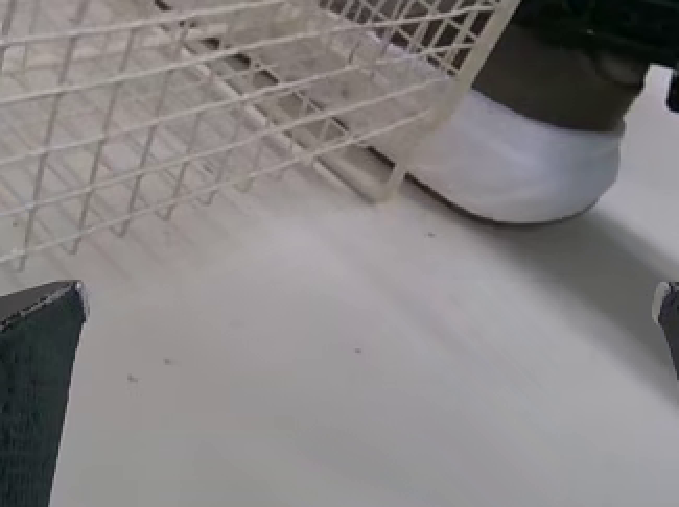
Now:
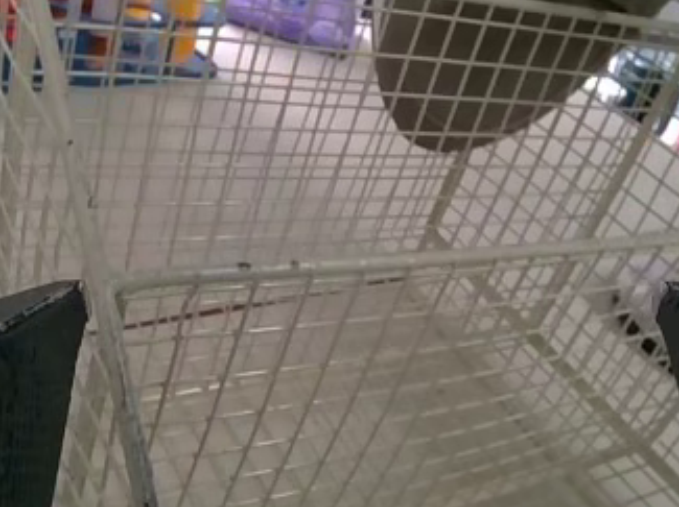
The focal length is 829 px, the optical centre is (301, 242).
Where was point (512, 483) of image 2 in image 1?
[151, 94]
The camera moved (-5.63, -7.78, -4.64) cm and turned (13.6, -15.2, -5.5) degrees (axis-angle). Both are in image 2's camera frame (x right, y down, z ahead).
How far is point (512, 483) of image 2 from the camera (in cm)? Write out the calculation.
Same point in image 1: (151, 94)
Lens distortion: small
Without the rotation = (151, 94) rotated by (-13.6, 15.2, 5.5) degrees = (379, 291)
Shift in y = 291 - 483 = -192 px
Pixels from centre = 291 - 242 = 49 px
Depth = (focal length × move down - pixels from centre × move ahead) / shift = (829 × (-7.78) - 49 × (-4.64)) / (-192) = (-6449.62 - (-227.36)) / (-192) = -6222.26 / (-192) = 32.4 cm
